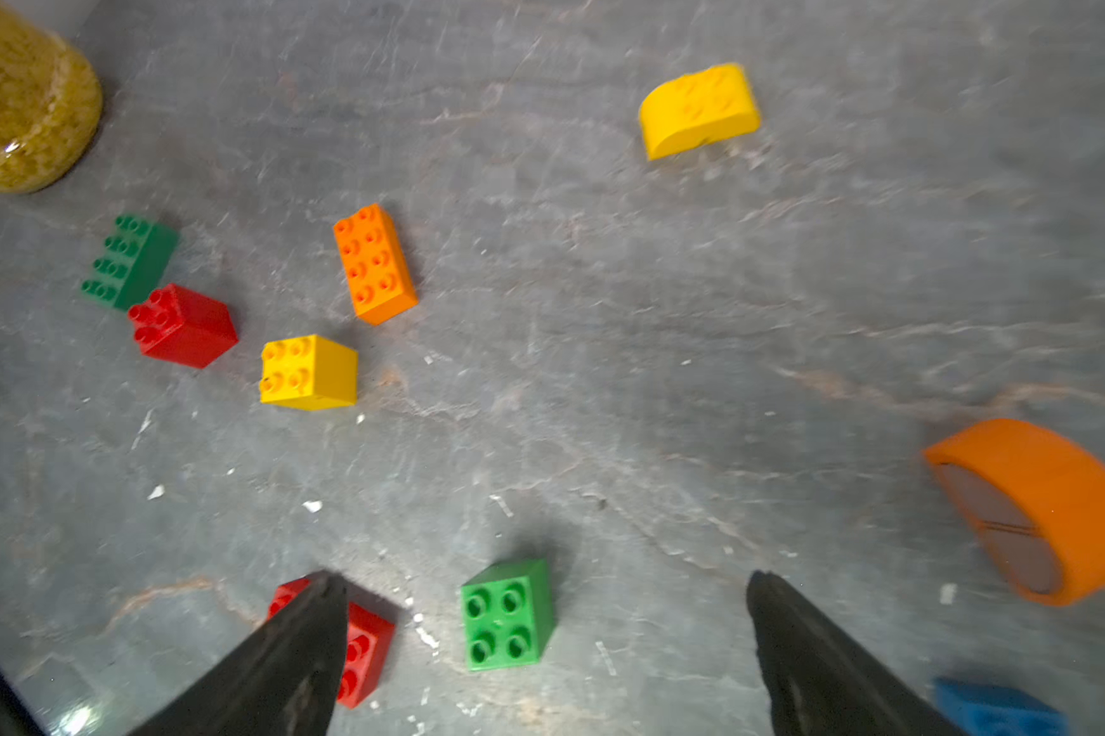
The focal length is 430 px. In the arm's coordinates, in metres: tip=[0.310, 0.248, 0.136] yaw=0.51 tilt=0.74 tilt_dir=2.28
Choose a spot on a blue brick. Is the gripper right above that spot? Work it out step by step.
Blue brick: pixel (991, 710)
Going straight down, the gripper lands at: (598, 530)
Gap right in the image ≈ 0.147 m
Gap up in the image ≈ -0.054 m
Image right, in the arm's axes = (cos(yaw), sin(yaw)) = (cos(0.51), sin(0.51)) = (0.873, 0.488)
Image up, in the arm's axes = (-sin(yaw), cos(yaw)) = (-0.488, 0.873)
Move = gap right × image right + gap up × image up = 0.147 × (0.873, 0.488) + (-0.054) × (-0.488, 0.873) = (0.155, 0.025) m
Target = tip + move = (0.310, 0.248) + (0.155, 0.025) = (0.465, 0.273) m
Length of the move = √(0.155² + 0.025²) = 0.157 m
Lined up (within 0.02 m)? 0.157 ≥ 0.02, so no
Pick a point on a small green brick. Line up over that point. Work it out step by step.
Small green brick: pixel (128, 269)
Going straight down, the gripper lands at: (598, 530)
Gap right in the image ≈ -0.322 m
Gap up in the image ≈ 0.153 m
Image right, in the arm's axes = (cos(yaw), sin(yaw)) = (cos(0.51), sin(0.51)) = (0.873, 0.488)
Image up, in the arm's axes = (-sin(yaw), cos(yaw)) = (-0.488, 0.873)
Move = gap right × image right + gap up × image up = -0.322 × (0.873, 0.488) + 0.153 × (-0.488, 0.873) = (-0.356, -0.024) m
Target = tip + move = (0.310, 0.248) + (-0.356, -0.024) = (-0.046, 0.224) m
Length of the move = √((-0.356)² + (-0.024)²) = 0.357 m
Lined up before moving (within 0.02 m)? 0.357 ≥ 0.02, so no
